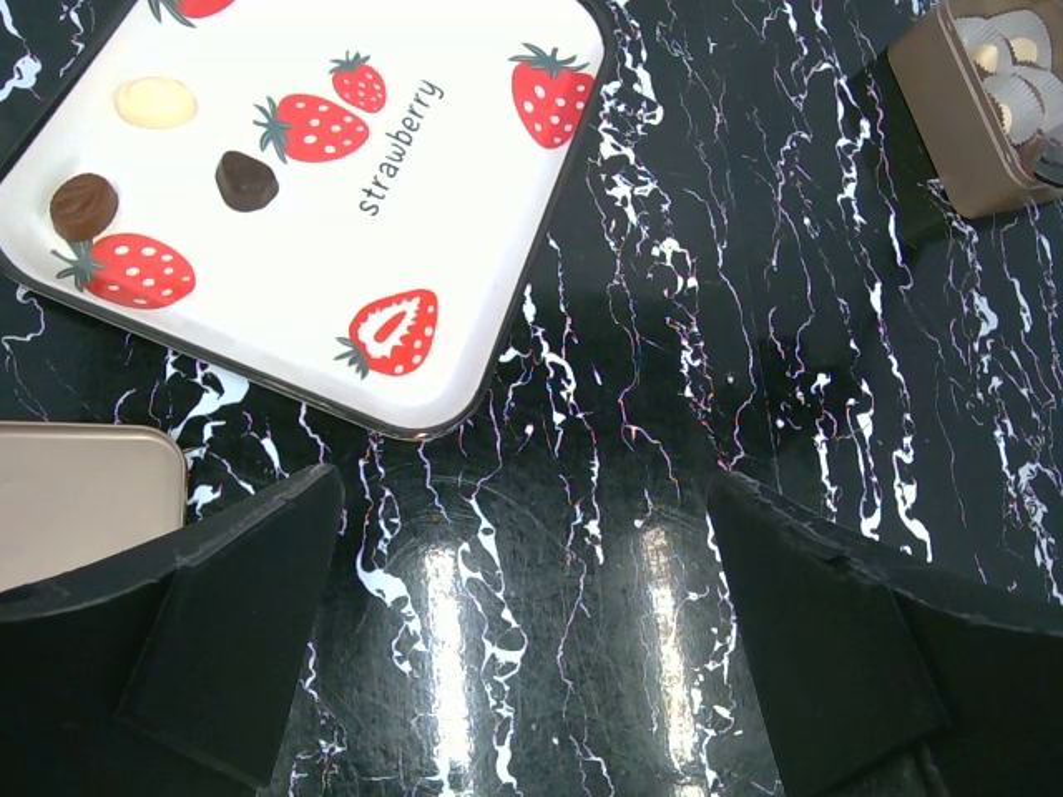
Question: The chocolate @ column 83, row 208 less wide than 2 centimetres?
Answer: no

